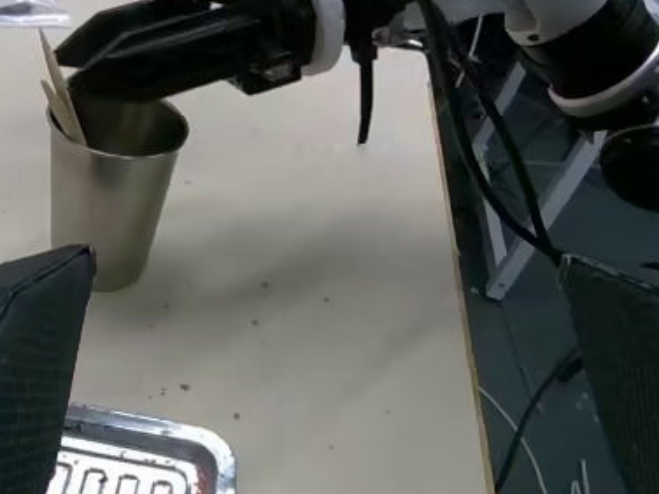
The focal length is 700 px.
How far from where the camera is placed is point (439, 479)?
28.4 centimetres

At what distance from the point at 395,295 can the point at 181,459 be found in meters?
0.160

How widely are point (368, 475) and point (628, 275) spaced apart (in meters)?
0.205

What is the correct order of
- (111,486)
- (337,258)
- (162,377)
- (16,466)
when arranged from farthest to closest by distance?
(337,258), (162,377), (111,486), (16,466)

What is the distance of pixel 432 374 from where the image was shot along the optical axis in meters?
0.334

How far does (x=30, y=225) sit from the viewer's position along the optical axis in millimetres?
331

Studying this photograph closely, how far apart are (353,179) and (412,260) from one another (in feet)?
0.271

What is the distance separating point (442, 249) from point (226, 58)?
19.6 centimetres

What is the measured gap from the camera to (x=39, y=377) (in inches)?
3.02

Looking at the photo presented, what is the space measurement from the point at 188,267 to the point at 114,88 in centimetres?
11.2

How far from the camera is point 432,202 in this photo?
17.93 inches

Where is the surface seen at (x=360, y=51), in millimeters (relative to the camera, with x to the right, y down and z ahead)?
(14, -90, 319)

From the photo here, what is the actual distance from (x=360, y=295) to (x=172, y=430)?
0.455 ft

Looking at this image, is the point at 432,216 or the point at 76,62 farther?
the point at 432,216

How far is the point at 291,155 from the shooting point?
460mm

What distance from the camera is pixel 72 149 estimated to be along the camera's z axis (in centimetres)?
25.6

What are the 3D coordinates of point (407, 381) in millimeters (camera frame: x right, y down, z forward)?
(35, 62, 325)

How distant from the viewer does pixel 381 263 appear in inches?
15.34

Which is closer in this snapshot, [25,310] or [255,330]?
[25,310]

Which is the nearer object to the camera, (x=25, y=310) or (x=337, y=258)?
(x=25, y=310)

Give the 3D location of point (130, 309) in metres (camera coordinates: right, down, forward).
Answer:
(-0.090, 0.028, 0.309)

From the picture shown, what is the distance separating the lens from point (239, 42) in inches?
10.33

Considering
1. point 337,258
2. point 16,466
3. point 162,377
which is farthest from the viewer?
point 337,258
